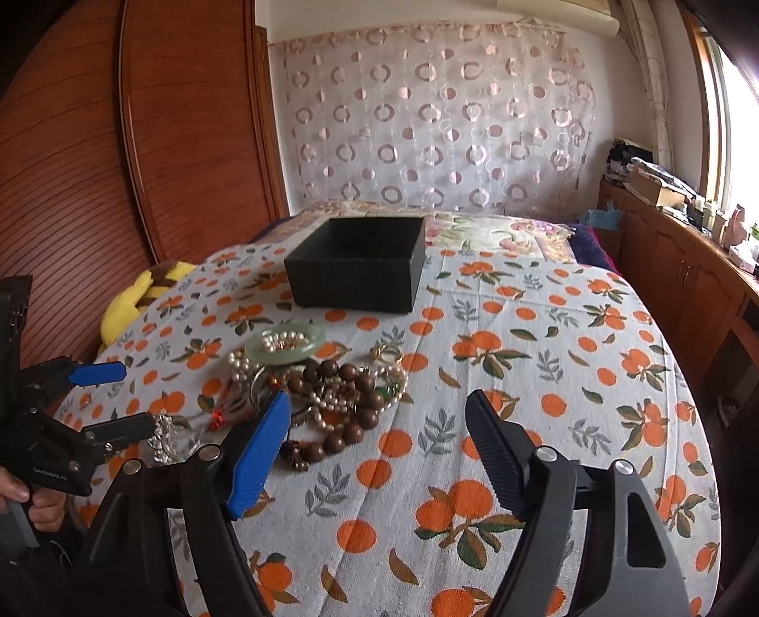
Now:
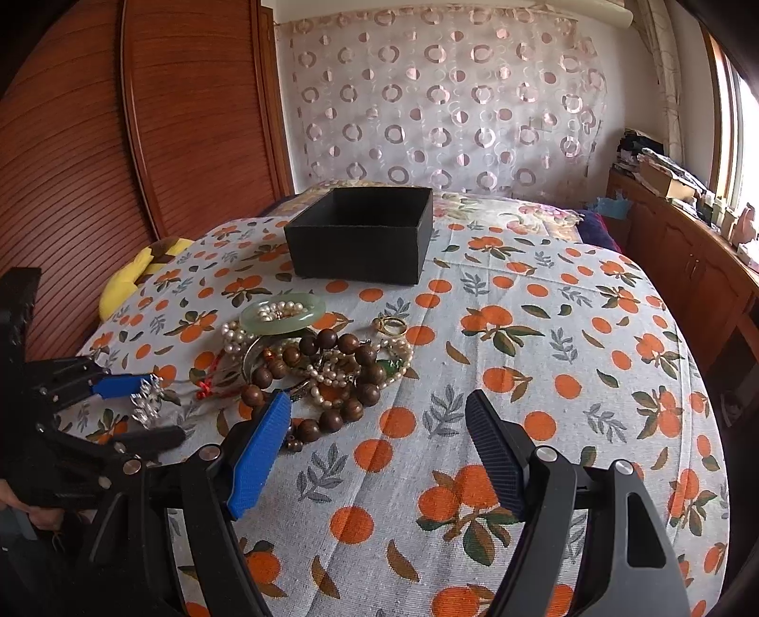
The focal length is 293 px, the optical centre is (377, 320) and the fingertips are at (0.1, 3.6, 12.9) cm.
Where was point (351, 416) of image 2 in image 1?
[353, 439]
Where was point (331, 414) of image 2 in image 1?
[334, 437]
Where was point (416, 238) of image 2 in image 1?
[409, 270]
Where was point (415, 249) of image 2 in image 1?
[408, 280]
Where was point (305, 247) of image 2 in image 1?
[304, 279]
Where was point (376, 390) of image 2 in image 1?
[375, 414]
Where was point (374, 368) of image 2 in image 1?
[372, 394]
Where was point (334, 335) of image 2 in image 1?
[335, 364]
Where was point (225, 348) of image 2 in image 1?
[232, 377]
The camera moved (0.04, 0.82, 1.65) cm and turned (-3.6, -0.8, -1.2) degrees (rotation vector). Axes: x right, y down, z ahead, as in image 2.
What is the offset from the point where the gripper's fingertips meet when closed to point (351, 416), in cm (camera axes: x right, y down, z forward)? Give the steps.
Same point in image 1: (353, 439)
Lens distortion: small
Without the rotation = (353, 439) rotated by (3.6, 0.8, 1.2) degrees = (355, 417)
Parallax in x = 355 - 351 = 4 px, too small to triangulate
Depth by eye ≈ 15.8 cm
Right of the camera ≈ -1.5 cm
Down from the camera ≈ 5.4 cm
From the fingertips = (right, down, depth) - fingertips = (-1.5, 5.4, 15.8) - (0.1, 3.6, 12.9) = (-1.6, 1.8, 2.9) cm
If I closed now, would that point be between the fingertips? no
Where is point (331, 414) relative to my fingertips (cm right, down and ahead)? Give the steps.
Same point in image 1: (334, 437)
Lens distortion: small
Without the rotation = (334, 437) rotated by (3.6, 0.8, 1.2) degrees = (337, 415)
Parallax in x = 337 - 331 = 6 px, too small to triangulate
Depth by eye ≈ 15.7 cm
Right of the camera ≈ -2.6 cm
Down from the camera ≈ 5.3 cm
From the fingertips = (right, down, depth) - fingertips = (-2.6, 5.3, 15.7) - (0.1, 3.6, 12.9) = (-2.7, 1.7, 2.8) cm
If I closed now, would that point be between the fingertips? no
